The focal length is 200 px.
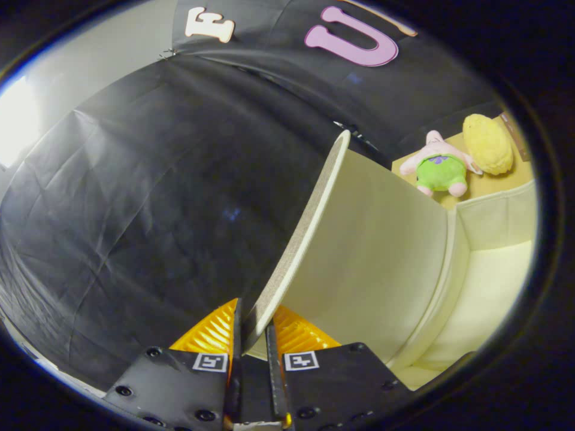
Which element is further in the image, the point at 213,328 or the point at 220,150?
the point at 220,150

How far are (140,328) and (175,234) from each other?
0.378m

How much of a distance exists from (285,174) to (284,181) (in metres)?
0.030

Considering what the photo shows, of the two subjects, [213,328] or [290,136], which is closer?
[213,328]

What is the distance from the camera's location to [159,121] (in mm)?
521

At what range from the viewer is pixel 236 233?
0.547 meters

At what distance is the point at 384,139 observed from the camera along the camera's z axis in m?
0.732

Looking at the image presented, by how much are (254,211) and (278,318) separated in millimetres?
490

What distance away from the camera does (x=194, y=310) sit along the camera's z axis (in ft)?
1.492

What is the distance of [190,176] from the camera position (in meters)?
0.532

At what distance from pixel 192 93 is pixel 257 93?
271 mm

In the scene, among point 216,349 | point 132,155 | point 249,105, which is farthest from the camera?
point 249,105

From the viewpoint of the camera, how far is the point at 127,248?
0.423 metres

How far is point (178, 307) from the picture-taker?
440mm

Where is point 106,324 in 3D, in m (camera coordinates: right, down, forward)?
(-0.560, 0.406, 0.323)

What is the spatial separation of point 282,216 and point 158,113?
2.114 ft

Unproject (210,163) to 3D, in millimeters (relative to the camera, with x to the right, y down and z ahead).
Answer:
(-234, -192, 561)

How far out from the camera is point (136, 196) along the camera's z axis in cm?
46.3

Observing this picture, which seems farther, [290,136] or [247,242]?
[290,136]

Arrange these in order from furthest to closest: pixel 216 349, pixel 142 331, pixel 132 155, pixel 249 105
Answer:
pixel 249 105
pixel 132 155
pixel 142 331
pixel 216 349

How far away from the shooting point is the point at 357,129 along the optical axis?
0.762 meters

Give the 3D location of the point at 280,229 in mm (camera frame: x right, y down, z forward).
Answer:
(-20, 49, 595)

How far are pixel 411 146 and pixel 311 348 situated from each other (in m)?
0.910
